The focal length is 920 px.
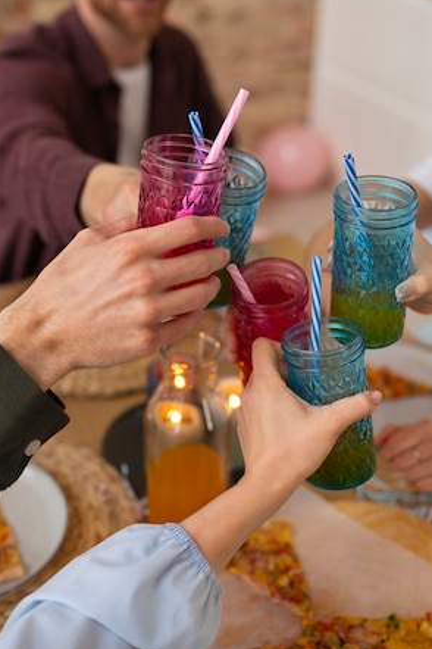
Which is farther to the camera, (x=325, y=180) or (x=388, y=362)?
(x=325, y=180)

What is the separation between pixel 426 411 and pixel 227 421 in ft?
1.29

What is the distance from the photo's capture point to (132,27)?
215cm

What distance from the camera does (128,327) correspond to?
92 centimetres

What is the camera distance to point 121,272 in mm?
902

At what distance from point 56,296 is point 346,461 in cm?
36

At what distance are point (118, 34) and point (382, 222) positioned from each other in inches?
56.0

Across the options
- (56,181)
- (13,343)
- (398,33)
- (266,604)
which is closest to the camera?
(13,343)

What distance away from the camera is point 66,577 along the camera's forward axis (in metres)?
0.85

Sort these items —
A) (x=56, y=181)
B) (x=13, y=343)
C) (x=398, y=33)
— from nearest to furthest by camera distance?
1. (x=13, y=343)
2. (x=56, y=181)
3. (x=398, y=33)

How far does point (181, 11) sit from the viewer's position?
3.67 meters

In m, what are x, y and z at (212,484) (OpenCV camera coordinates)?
(0.00, 0.21, 1.24)

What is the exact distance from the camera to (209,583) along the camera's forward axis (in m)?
0.87

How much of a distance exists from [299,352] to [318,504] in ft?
1.33

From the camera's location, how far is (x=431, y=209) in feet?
5.54

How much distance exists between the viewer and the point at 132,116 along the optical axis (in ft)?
7.53

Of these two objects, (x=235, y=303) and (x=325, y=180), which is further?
(x=325, y=180)

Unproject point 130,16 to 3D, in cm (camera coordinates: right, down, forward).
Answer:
(-20, -72, 213)

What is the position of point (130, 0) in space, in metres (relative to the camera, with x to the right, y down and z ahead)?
(-0.20, -0.76, 2.12)

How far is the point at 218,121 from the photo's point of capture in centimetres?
244

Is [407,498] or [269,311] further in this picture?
[407,498]

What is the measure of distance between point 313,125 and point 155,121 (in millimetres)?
1858

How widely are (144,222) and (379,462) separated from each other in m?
0.57
